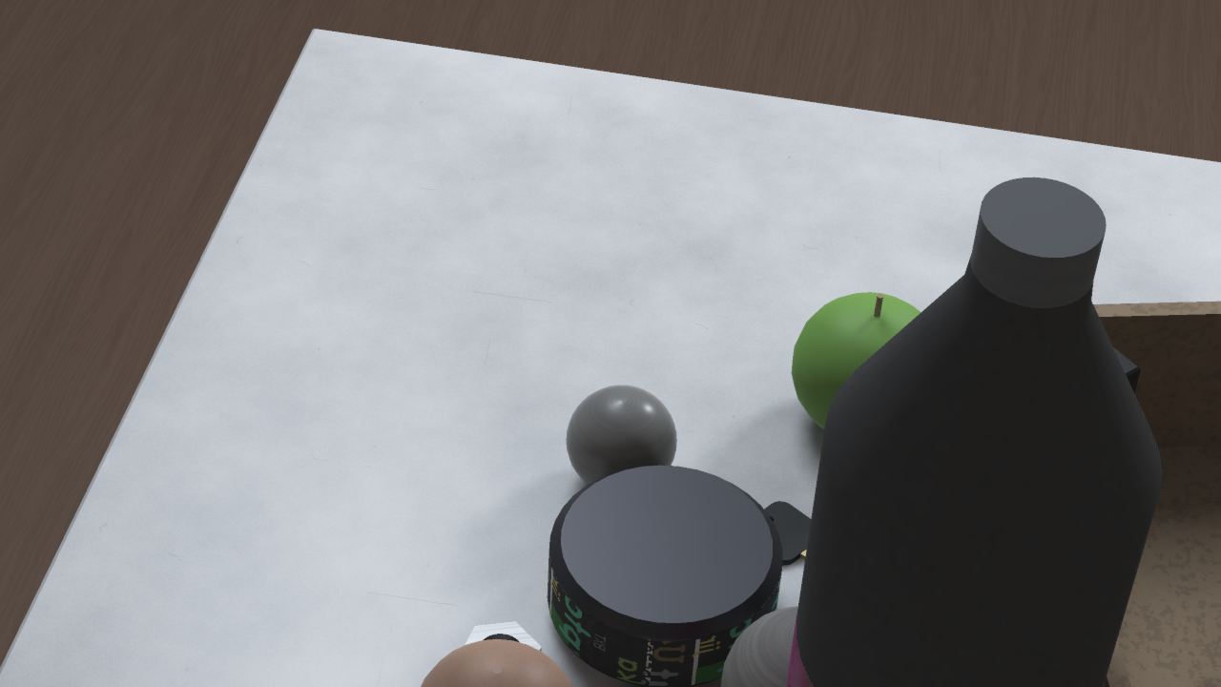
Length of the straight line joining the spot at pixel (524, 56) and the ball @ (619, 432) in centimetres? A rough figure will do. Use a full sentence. The segment joining the spot at pixel (524, 56) and the ball @ (619, 432) has a length of 130 centimeters.
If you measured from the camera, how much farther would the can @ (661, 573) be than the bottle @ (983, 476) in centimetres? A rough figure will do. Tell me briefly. Depth-wise, the can @ (661, 573) exceeds the bottle @ (983, 476) by 26 centimeters.
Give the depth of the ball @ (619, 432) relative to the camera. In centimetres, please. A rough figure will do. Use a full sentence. The camera sees the ball @ (619, 432) at a depth of 89 centimeters.
